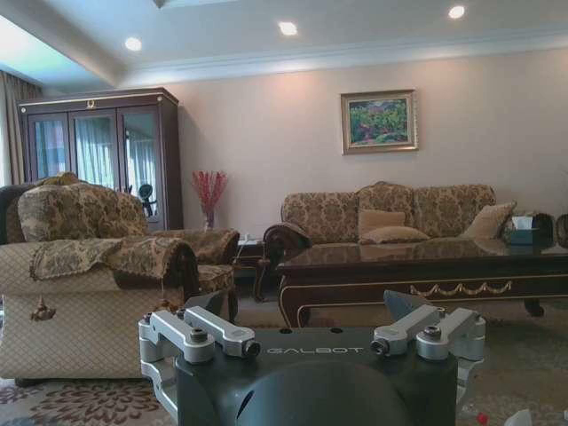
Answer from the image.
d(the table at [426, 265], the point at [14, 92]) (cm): 425
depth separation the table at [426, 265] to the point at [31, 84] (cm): 220
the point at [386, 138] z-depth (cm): 366
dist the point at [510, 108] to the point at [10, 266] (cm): 427
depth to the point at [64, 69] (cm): 341
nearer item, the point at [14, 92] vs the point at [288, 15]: point at [288, 15]
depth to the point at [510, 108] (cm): 356
